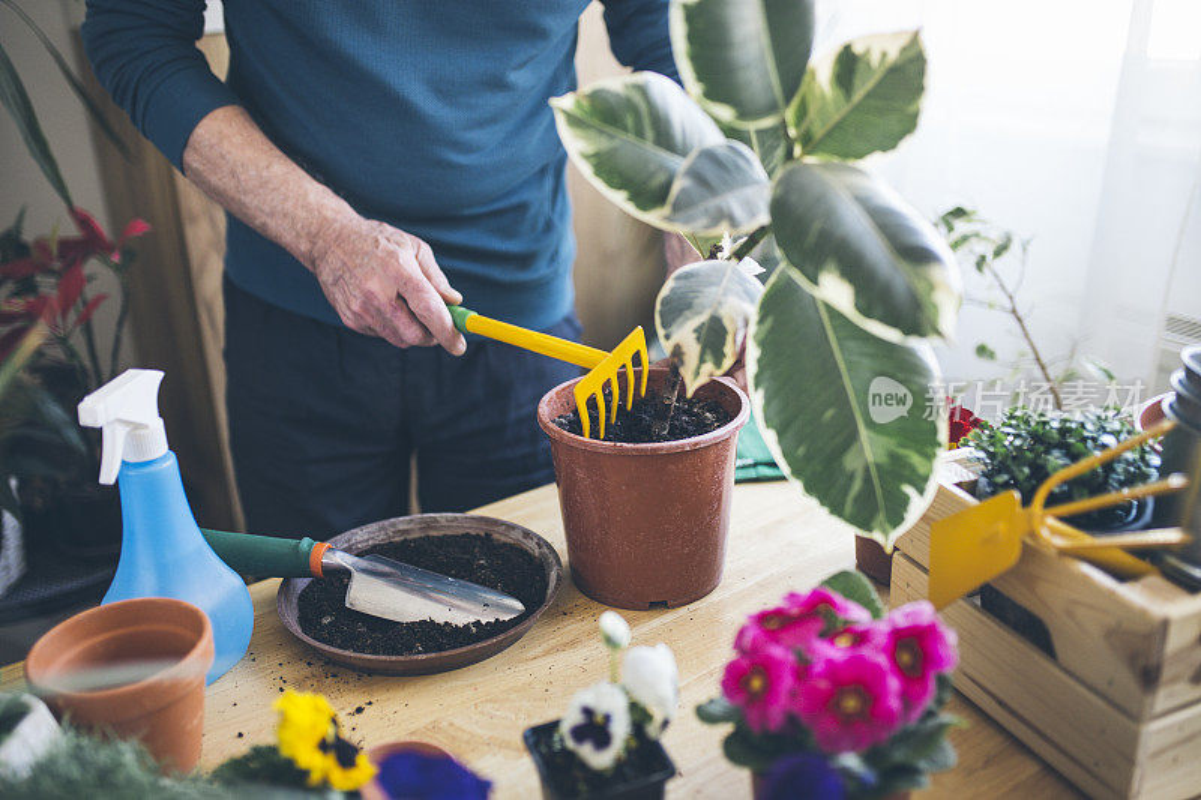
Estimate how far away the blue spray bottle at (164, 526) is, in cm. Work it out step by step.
Endpoints: (95, 390), (211, 684)
Physical span ≈ 27.3 cm
Apparent span = sqrt((211 - 95)^2 + (684 - 390)^2) = 316 px
Focal length ≈ 850 px
Distance = focal length * physical span / apparent span = 850 * 27.3 / 316 = 73.4 cm
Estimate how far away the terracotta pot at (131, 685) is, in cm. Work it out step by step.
Endpoints: (24, 664), (212, 664)
Physical span ≈ 13.6 cm
Apparent span = 212 - 24 = 188 px
Distance = focal length * physical span / apparent span = 850 * 13.6 / 188 = 61.5 cm
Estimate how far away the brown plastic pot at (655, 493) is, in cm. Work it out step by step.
Endpoints: (699, 388), (699, 600)
Physical span ≈ 20.9 cm
Apparent span = 600 - 388 = 212 px
Distance = focal length * physical span / apparent span = 850 * 20.9 / 212 = 83.8 cm
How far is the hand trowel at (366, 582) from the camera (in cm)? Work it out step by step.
Endpoints: (200, 530), (523, 613)
Physical span ≈ 32.6 cm
Apparent span = sqrt((523 - 200)^2 + (613 - 530)^2) = 333 px
Distance = focal length * physical span / apparent span = 850 * 32.6 / 333 = 83.2 cm
